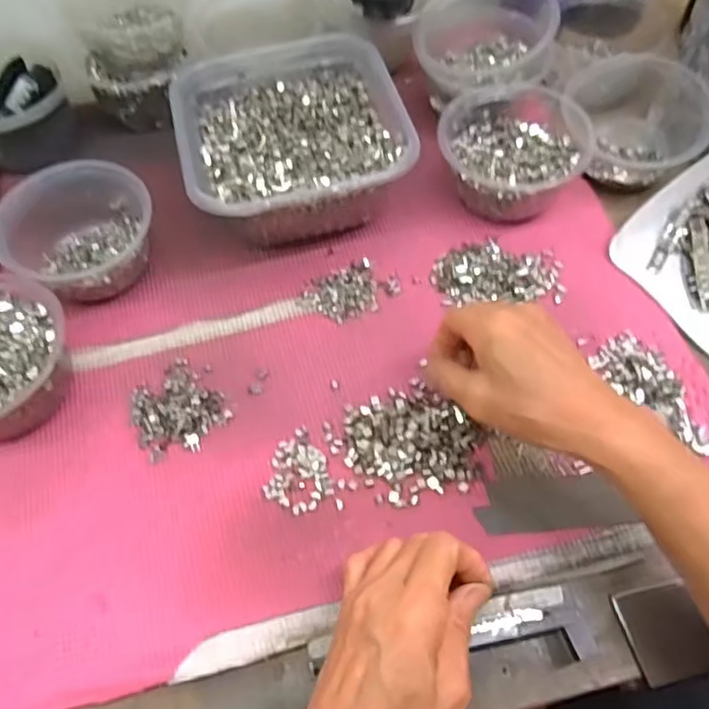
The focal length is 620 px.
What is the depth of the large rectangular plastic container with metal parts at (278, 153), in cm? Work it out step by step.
Edge pixels: (181, 168), (410, 117)
True size ≈ 19.5 cm
Apparent size = √((410 − 181)² + (168 − 117)²) = 235 px
Depth = focal length × true size ÷ apparent size = 620 × 19.5 ÷ 235 = 51.4 cm
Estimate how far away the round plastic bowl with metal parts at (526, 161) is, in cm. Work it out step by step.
Edge pixels: (438, 145), (596, 145)
True size ≈ 12.9 cm
Apparent size = 596 − 438 = 158 px
Depth = focal length × true size ÷ apparent size = 620 × 12.9 ÷ 158 = 50.6 cm
